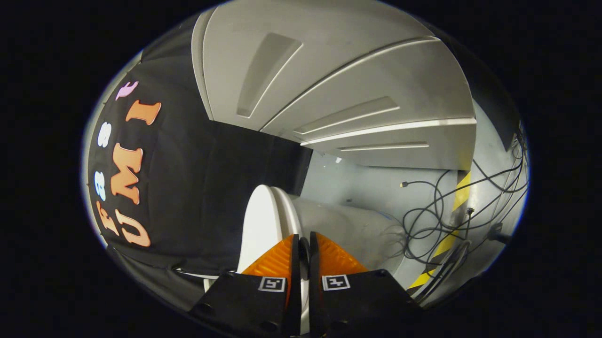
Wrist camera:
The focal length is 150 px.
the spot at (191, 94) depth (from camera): 610 millimeters.
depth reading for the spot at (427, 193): 300 millimeters.
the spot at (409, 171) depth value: 372 millimeters.
